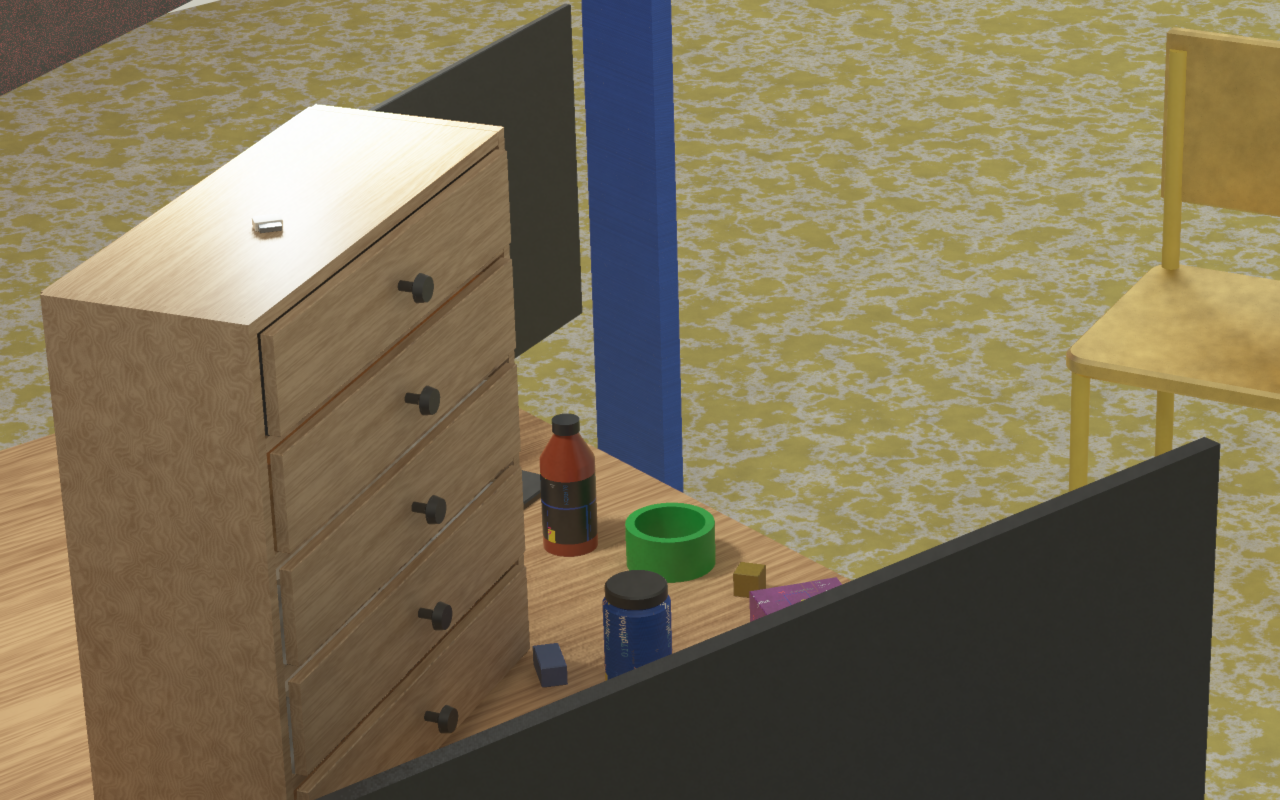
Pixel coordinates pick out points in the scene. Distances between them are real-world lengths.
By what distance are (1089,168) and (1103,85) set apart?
518 millimetres

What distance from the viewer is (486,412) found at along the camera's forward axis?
336.7cm

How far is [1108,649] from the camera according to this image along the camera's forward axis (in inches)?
125.98

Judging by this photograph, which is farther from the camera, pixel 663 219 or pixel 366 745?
pixel 663 219

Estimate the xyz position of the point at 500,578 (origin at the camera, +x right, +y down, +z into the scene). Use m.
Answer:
(-0.141, 0.180, 3.525)

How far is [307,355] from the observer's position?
118.10 inches

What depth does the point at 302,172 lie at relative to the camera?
3.245 meters

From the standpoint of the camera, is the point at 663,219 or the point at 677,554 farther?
the point at 663,219

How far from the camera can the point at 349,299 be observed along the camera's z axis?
3.060m

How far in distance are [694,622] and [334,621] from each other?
60.1cm

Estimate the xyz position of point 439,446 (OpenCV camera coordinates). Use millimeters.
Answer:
(-188, 44, 3277)

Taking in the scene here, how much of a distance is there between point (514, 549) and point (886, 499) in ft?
7.958

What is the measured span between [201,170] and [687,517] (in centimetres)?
378.0

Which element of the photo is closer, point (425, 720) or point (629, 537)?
point (425, 720)

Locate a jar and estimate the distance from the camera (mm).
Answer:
(635,621), 3418 mm

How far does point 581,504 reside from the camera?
12.283 ft

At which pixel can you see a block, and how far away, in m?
(748,579), 3.658 m

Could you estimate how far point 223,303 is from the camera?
2.963 m

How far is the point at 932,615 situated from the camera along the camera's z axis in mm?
3031
